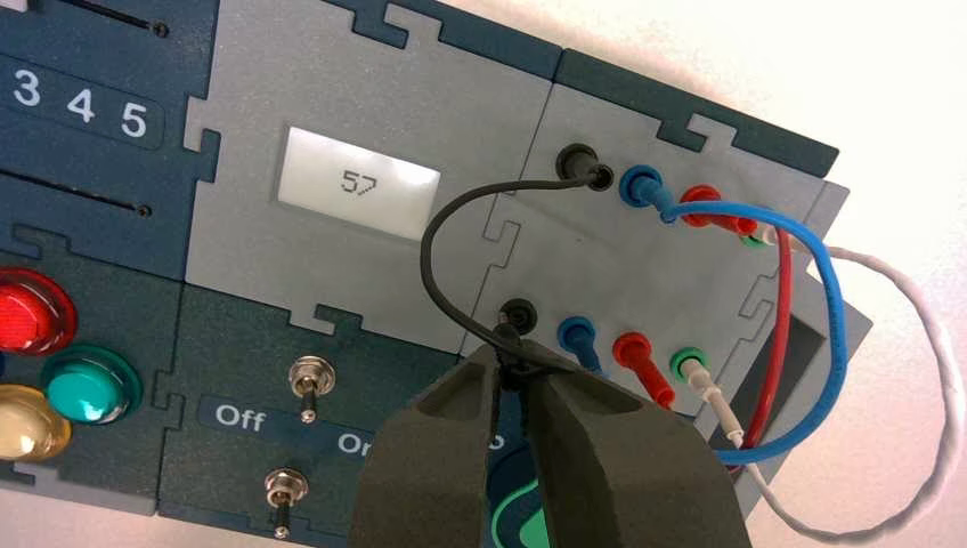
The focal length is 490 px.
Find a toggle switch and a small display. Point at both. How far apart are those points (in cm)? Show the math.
Toggle switch: pixel (310, 371), depth ≈ 17.5 cm
Small display: pixel (350, 183), depth ≈ 15.8 cm
Difference across the image ≈ 6.8 cm
Depth difference = 17.5 − 15.8 = 1.7 cm
Total distance = √(difference across the image² + depth difference²) = √(6.8² + 1.7²) = 7.0 cm
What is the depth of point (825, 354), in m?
0.186
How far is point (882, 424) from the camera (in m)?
0.206
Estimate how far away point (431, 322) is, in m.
0.175
